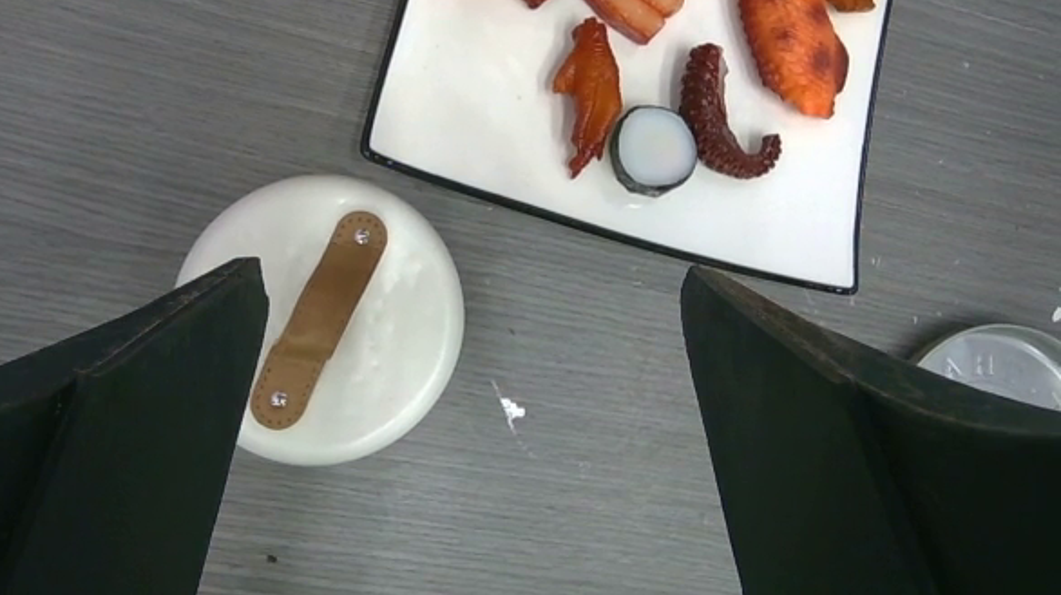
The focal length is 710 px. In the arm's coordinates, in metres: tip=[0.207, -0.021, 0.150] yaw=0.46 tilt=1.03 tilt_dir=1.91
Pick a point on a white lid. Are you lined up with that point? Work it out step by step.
White lid: pixel (391, 339)
Spot straight below the gripper: (412, 283)
Error right in the picture ≈ -0.007 m
Error up in the picture ≈ -0.020 m
Picture right, in the arm's axes = (cos(yaw), sin(yaw)) = (cos(0.46), sin(0.46)) = (0.896, 0.444)
Picture up, in the arm's axes = (-sin(yaw), cos(yaw)) = (-0.444, 0.896)
Move = error right · picture right + error up · picture up = -0.007 · (0.896, 0.444) + (-0.020) · (-0.444, 0.896) = (0.003, -0.021) m
Goal = tip + move = (0.207, -0.021) + (0.003, -0.021) = (0.210, -0.042) m
Length of the move = √(0.003² + (-0.021)²) = 0.021 m
Lined up (within 0.02 m)? 0.021 ≥ 0.02, so no
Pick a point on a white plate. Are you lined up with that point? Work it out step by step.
White plate: pixel (500, 103)
Spot straight below the gripper: (412, 283)
Error right in the picture ≈ 0.034 m
Error up in the picture ≈ 0.073 m
Picture right, in the arm's axes = (cos(yaw), sin(yaw)) = (cos(0.46), sin(0.46)) = (0.896, 0.444)
Picture up, in the arm's axes = (-sin(yaw), cos(yaw)) = (-0.444, 0.896)
Move = error right · picture right + error up · picture up = 0.034 · (0.896, 0.444) + 0.073 · (-0.444, 0.896) = (-0.002, 0.081) m
Goal = tip + move = (0.207, -0.021) + (-0.002, 0.081) = (0.205, 0.060) m
Length of the move = √((-0.002)² + 0.081²) = 0.081 m
Lined up (within 0.02 m)? 0.081 ≥ 0.02, so no
